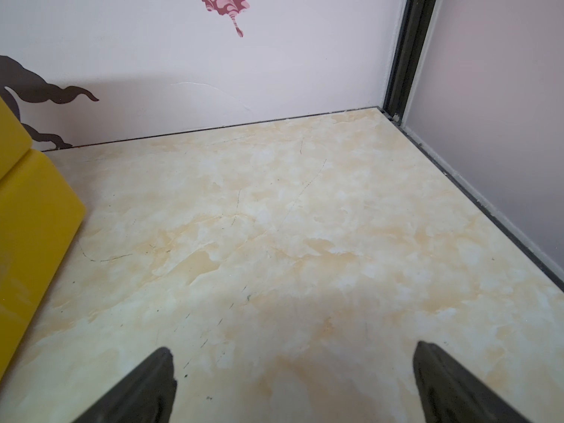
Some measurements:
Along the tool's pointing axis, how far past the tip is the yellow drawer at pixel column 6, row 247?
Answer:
8.8 cm ahead.
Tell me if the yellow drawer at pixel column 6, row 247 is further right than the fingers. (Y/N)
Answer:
N
